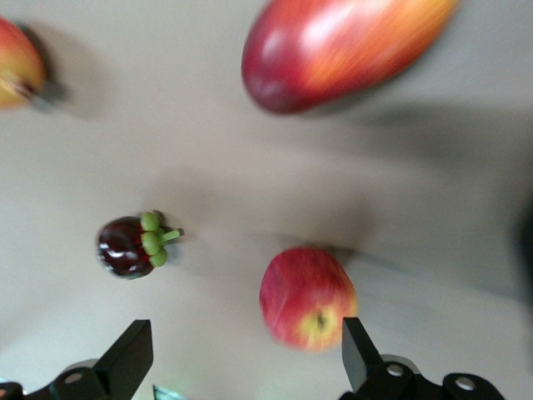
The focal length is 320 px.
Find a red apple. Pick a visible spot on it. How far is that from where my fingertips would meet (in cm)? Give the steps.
Where the fingertips would meet: at (248, 325), depth ≈ 16.4 cm
Red apple: at (308, 297), depth ≈ 21.5 cm
Forward = object depth − fingertip depth = 21.5 − 16.4 = 5.1 cm
Right of the fingertips ≈ 3.7 cm
Down from the fingertips ≈ 0.0 cm
Distance = √(forward² + right² + down²) = √(5.1² + 3.7² + 0.0²) = 6.3 cm
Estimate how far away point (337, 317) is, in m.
0.216
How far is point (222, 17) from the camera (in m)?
0.219
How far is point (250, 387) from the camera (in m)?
0.392
